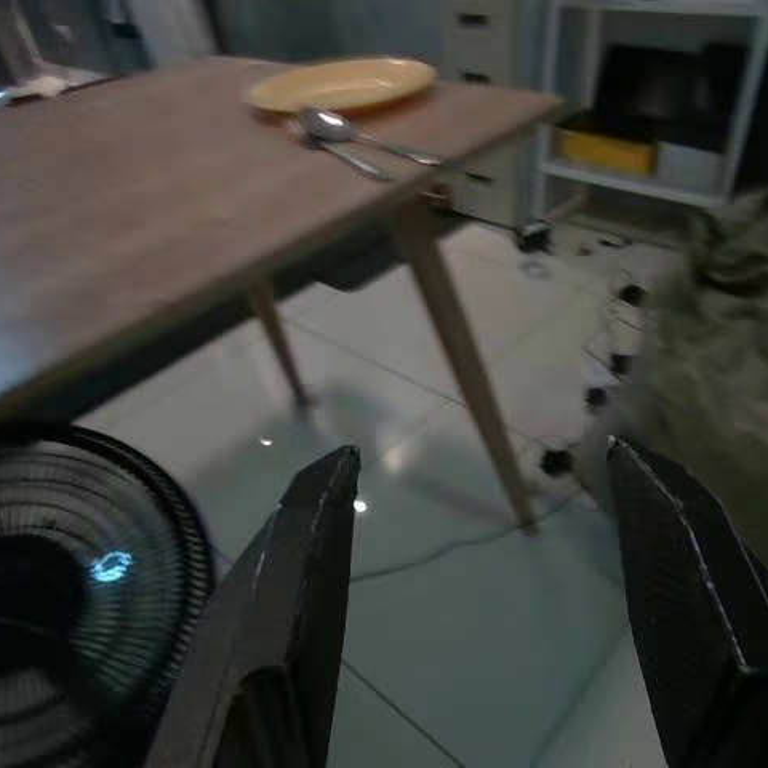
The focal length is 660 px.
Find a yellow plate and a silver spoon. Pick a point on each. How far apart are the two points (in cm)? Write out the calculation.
Yellow plate: pixel (351, 84), depth ≈ 77.7 cm
Silver spoon: pixel (322, 124), depth ≈ 61.4 cm
Difference in the image plane ≈ 11.4 cm
Depth difference = 77.7 - 61.4 = 16.3 cm
Total distance = √(difference in the image plane² + depth difference²) = √(11.4² + 16.3²) = 19.9 cm
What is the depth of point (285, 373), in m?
1.377
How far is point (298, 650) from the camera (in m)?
0.068
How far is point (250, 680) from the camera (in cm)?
6.7
